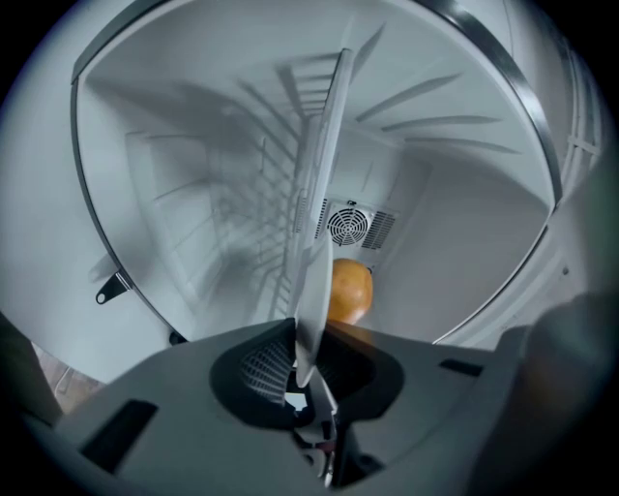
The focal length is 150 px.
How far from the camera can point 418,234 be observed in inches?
9.74

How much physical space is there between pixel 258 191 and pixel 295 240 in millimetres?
124

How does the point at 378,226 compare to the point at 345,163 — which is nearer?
the point at 345,163

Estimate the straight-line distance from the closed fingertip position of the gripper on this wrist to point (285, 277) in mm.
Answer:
268

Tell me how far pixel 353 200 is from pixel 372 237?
3.87 inches

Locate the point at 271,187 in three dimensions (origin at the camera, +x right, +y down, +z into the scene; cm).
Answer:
(-6.9, -11.0, 24.4)

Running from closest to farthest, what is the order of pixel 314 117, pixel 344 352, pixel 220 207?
pixel 344 352 < pixel 314 117 < pixel 220 207

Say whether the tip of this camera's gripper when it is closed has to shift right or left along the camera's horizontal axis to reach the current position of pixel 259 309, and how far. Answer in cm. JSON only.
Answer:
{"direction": "left", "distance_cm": 11.5}

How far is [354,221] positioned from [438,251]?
159 millimetres

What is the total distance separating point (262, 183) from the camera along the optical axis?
240 millimetres

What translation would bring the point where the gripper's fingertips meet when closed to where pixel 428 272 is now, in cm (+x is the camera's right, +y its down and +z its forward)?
(19.9, -1.2, 10.2)

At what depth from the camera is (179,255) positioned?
0.542ft

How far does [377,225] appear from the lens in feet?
0.93

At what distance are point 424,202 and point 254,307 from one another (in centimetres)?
40.4

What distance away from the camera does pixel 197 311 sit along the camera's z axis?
0.21 meters

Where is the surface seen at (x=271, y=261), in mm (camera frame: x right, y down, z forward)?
(-94, 29, 346)

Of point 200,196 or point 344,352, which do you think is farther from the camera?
point 200,196

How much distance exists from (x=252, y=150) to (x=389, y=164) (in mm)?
230

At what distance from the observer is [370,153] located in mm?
205

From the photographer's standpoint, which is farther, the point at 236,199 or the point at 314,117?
the point at 236,199

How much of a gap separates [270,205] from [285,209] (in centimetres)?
3.0

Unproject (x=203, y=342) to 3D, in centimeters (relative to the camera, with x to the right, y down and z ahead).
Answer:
(-5.2, 4.6, 5.5)

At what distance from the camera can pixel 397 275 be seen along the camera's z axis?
288 millimetres

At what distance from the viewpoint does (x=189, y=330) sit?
189 millimetres

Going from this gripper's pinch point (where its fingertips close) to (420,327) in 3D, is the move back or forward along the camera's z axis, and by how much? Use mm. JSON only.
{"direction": "forward", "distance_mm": 94}

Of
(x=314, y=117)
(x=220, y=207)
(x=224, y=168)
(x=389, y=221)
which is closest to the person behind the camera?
(x=314, y=117)

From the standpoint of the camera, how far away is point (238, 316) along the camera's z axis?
0.27 m
